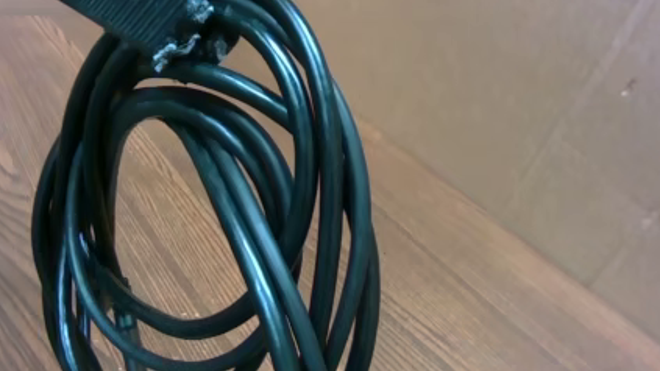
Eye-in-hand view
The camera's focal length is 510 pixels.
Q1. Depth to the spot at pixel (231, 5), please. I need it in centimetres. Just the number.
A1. 11.0

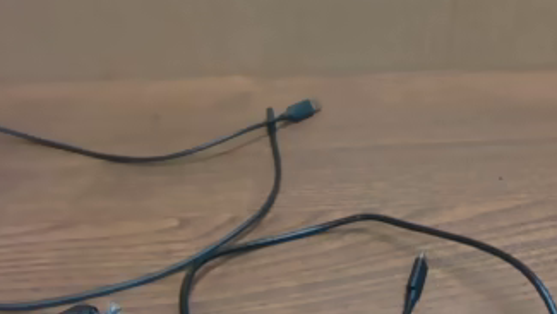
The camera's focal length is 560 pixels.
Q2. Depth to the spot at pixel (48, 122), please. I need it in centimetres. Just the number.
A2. 55.4

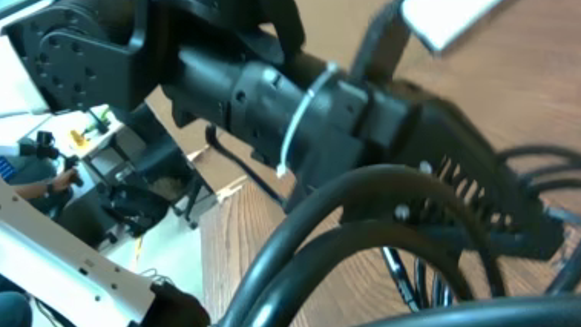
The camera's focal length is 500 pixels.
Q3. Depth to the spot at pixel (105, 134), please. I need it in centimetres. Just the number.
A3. 343.3

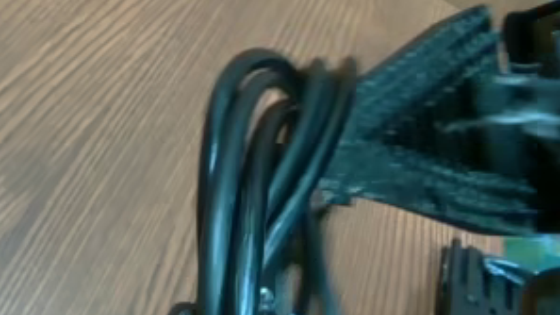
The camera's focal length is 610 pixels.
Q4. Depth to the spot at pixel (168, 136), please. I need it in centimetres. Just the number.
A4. 47.6

